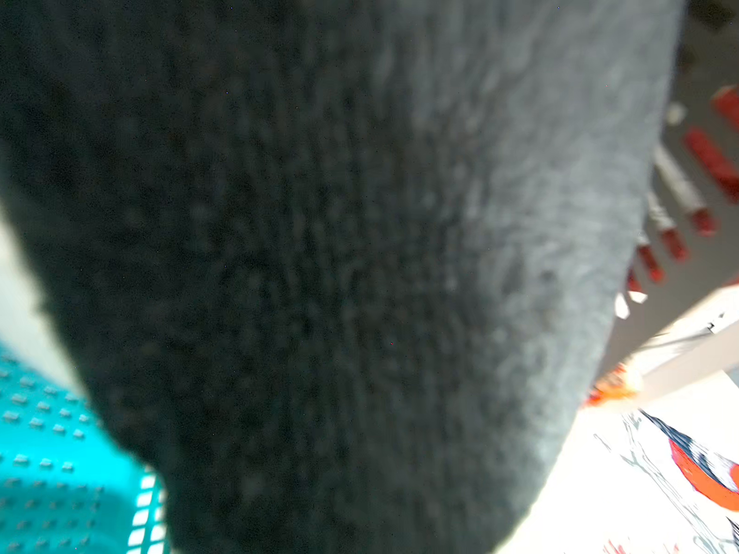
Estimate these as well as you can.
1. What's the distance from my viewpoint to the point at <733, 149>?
0.085 m, roughly.
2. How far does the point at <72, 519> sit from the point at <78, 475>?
Roughly 0.023 m in a straight line.
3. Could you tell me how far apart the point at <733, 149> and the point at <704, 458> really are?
Roughly 0.715 m in a straight line.
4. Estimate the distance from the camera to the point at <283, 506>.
The depth is 0.052 m.
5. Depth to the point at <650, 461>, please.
Approximately 0.518 m.
